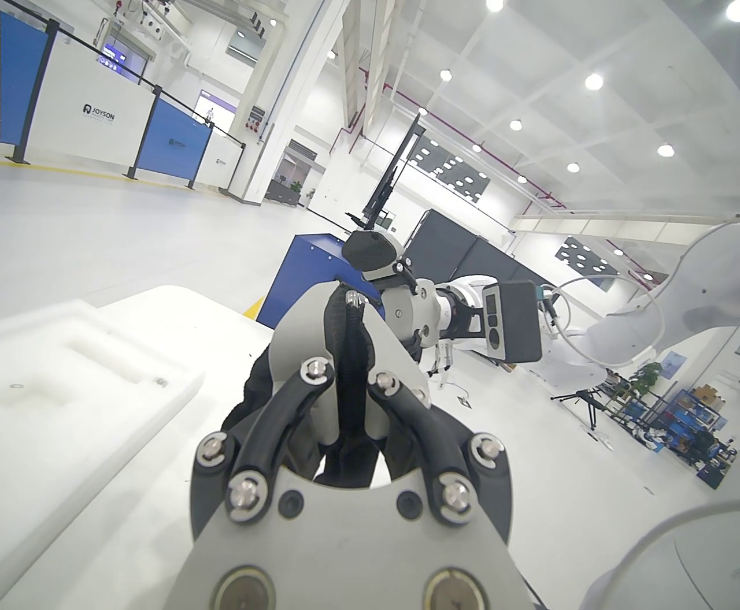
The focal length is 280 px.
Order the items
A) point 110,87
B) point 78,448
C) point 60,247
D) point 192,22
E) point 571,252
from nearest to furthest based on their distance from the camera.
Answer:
point 78,448
point 60,247
point 110,87
point 192,22
point 571,252

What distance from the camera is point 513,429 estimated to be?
2.579 m

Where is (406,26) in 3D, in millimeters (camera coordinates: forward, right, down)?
(4447, 894, -4866)

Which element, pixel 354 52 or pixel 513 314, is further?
pixel 354 52

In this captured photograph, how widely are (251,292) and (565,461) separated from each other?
10.785 ft

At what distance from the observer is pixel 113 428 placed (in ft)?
0.792

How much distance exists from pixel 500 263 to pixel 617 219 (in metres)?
3.663

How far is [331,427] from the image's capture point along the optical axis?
0.306ft

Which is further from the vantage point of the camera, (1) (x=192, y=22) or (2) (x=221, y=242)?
(1) (x=192, y=22)

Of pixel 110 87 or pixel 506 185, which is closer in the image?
pixel 110 87

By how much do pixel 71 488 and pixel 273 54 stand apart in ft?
21.376

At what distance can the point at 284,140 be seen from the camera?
18.054 ft

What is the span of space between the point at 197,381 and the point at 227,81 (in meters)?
6.916

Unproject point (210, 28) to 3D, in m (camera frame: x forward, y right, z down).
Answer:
(4.755, -2.692, -5.302)

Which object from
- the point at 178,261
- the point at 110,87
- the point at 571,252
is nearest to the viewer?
the point at 178,261

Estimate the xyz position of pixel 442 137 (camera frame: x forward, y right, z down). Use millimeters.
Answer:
(6605, 2157, -4204)

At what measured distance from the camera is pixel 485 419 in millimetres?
2451

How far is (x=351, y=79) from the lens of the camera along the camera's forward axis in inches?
230.95

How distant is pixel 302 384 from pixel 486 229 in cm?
824.6

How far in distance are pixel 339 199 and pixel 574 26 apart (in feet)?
17.767

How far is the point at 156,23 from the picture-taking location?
3.965 m

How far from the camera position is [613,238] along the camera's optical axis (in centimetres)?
532.5

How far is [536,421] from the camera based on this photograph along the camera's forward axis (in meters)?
3.090
